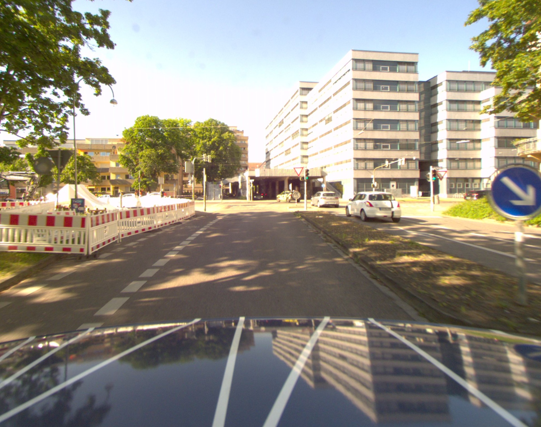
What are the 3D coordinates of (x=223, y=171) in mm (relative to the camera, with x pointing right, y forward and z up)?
(-13048, 65379, 11388)

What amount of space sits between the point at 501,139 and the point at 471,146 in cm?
438

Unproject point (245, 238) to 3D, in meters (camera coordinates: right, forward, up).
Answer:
(-0.96, 8.94, -0.86)

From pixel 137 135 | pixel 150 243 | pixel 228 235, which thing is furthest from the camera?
pixel 137 135

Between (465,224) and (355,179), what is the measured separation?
36394 millimetres

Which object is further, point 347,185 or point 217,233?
point 347,185

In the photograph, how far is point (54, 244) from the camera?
654 cm

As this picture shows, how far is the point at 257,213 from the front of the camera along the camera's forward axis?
1910 cm

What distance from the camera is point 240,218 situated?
1487 cm

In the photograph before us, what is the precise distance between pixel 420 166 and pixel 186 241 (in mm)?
61846

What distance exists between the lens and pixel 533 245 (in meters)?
8.94

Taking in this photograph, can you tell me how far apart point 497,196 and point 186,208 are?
12699mm

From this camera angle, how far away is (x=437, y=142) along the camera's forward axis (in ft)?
176

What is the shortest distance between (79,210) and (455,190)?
61261 mm

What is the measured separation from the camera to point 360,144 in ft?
159

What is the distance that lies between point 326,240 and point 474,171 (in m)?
59.3

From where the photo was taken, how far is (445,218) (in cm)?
1639

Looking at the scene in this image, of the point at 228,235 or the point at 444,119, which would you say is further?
the point at 444,119

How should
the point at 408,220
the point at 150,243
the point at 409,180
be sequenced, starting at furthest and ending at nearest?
the point at 409,180 > the point at 408,220 > the point at 150,243

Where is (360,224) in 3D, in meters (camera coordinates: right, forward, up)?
(4.25, 12.88, -0.47)

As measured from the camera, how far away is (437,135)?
5342 centimetres

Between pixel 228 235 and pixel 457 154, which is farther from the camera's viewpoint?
pixel 457 154

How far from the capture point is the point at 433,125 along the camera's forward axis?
5394 centimetres
